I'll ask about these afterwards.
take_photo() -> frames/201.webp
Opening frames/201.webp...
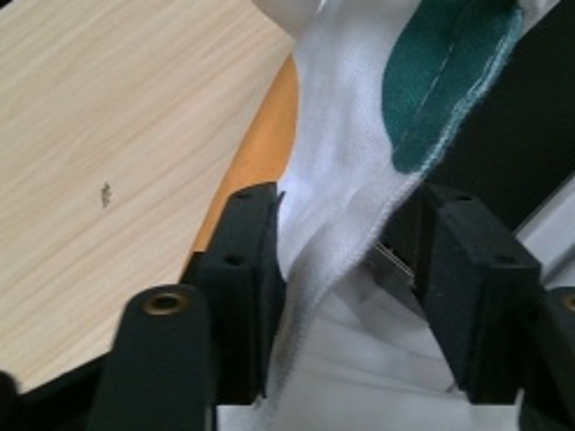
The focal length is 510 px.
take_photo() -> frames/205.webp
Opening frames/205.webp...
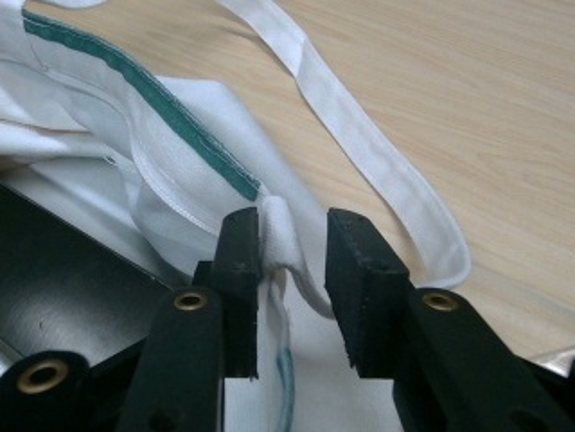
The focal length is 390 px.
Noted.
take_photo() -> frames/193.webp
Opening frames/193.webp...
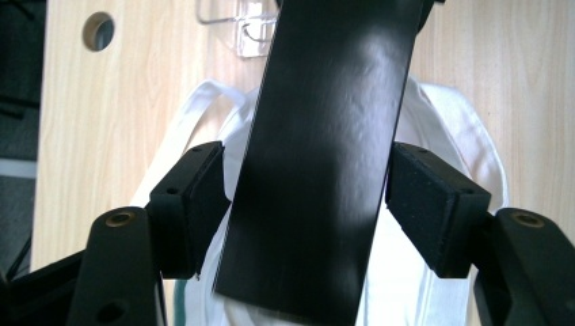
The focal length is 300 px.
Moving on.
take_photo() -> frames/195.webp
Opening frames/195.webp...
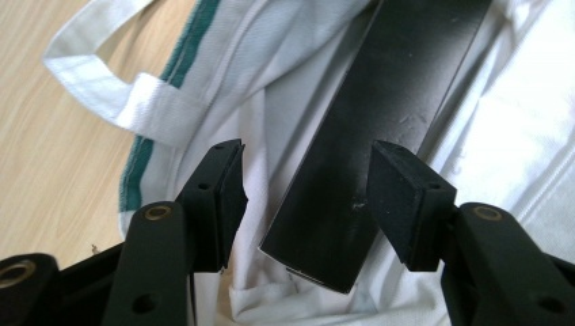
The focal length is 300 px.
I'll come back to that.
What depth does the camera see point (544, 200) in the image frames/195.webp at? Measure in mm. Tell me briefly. I'd say 151 mm.
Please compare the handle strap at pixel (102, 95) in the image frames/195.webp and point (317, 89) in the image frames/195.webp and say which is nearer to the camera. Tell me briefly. I'd say the handle strap at pixel (102, 95) in the image frames/195.webp.
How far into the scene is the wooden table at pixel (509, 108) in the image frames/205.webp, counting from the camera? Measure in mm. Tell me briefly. 253 mm or so.
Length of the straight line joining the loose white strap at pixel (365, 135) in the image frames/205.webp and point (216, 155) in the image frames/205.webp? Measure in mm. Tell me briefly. Somewhere around 138 mm.
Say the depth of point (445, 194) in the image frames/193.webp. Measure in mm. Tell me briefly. 73 mm or so.
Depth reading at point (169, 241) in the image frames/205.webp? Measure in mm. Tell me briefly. The camera is 172 mm from point (169, 241) in the image frames/205.webp.
